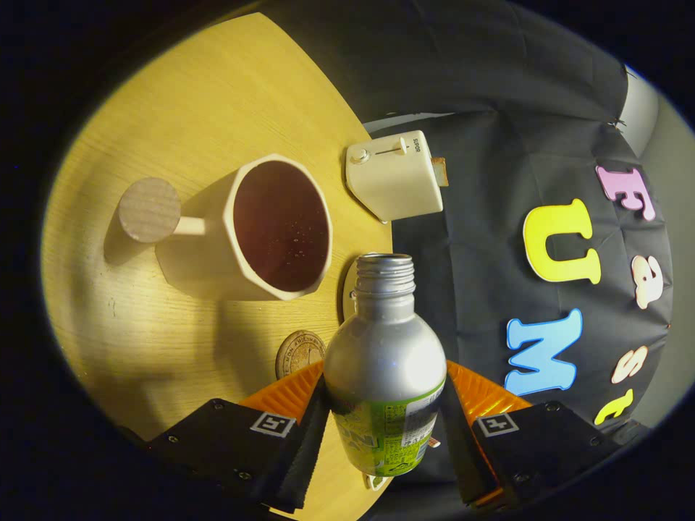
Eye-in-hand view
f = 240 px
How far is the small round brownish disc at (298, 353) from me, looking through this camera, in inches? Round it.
Roughly 9 in.

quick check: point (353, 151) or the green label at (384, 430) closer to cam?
The green label at (384, 430) is the nearer one.

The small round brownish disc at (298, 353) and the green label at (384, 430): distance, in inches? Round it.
Looks like 6 in.

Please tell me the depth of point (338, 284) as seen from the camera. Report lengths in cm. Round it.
Point (338, 284) sits about 33 cm away.

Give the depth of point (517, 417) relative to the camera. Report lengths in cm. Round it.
Estimated at 5 cm.

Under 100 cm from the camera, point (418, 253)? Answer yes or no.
yes

